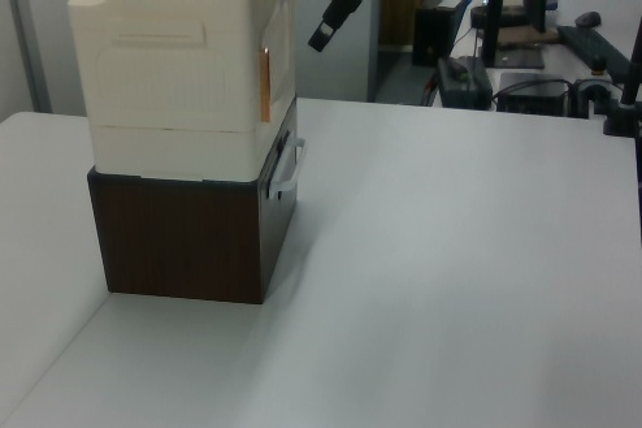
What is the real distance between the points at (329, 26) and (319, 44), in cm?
2.7
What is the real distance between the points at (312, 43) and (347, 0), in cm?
8.8
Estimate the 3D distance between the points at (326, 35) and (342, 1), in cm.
5.8
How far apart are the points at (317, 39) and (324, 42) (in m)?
0.010
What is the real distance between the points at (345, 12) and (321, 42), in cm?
6.0
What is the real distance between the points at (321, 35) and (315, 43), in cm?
1.4
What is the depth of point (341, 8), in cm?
98.9
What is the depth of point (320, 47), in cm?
104.7
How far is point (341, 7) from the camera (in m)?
0.988
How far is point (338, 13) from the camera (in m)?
1.070
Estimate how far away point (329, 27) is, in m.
1.030
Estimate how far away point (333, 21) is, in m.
1.008
